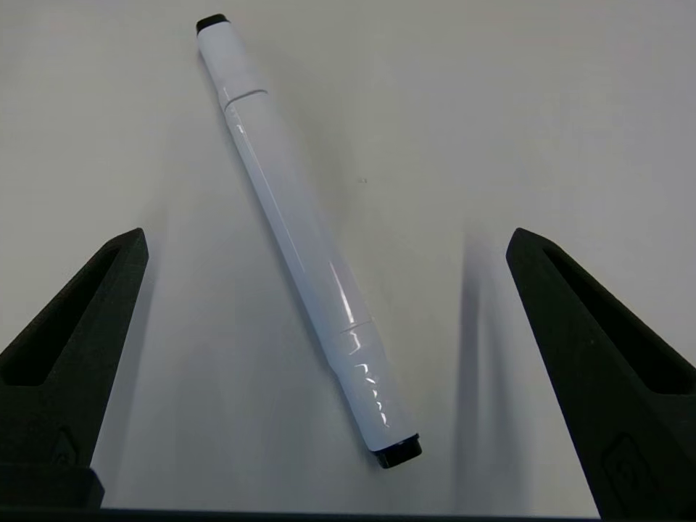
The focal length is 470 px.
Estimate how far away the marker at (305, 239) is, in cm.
14.5
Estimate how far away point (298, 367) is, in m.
0.147
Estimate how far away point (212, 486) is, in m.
0.135
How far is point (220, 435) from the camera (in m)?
0.139
